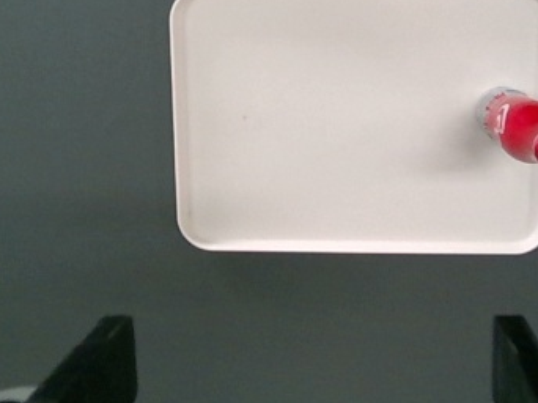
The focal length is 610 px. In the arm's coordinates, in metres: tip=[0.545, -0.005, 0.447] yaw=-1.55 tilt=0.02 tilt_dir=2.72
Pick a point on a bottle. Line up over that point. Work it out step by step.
Bottle: at (529, 131)
Spot straight below the gripper: (341, 106)
Error right in the picture ≈ 0.143 m
Error up in the picture ≈ -0.002 m
Picture right, in the arm's axes = (cos(yaw), sin(yaw)) = (cos(-1.55), sin(-1.55)) = (0.021, -1.000)
Picture up, in the arm's axes = (-sin(yaw), cos(yaw)) = (1.000, 0.021)
Move = error right × picture right + error up × picture up = 0.143 × (0.021, -1.000) + (-0.002) × (1.000, 0.021) = (0.001, -0.143) m
Goal = tip + move = (0.545, -0.005) + (0.001, -0.143) = (0.546, -0.148) m
Length of the move = √(0.001² + (-0.143)²) = 0.143 m
Lined up to begin with (within 0.02 m)? 0.143 ≥ 0.02, so no
